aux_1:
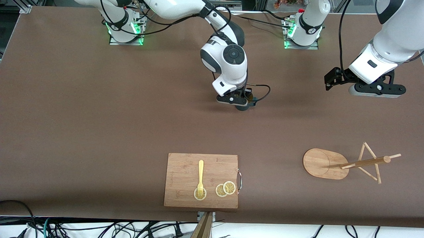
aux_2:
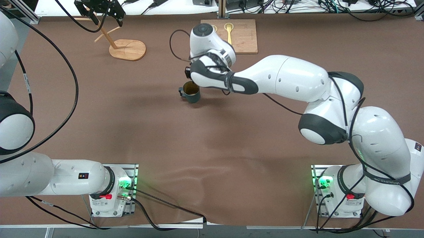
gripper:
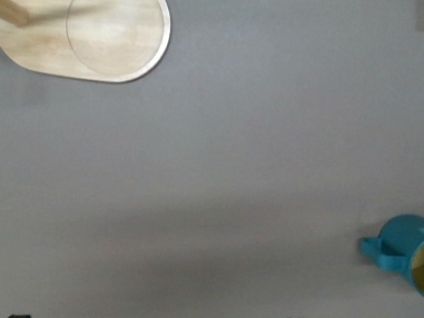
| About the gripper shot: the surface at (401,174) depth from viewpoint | 55.8 centimeters |
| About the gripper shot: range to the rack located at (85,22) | 51.9 centimeters |
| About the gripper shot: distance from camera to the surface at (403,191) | 56.0 centimeters |
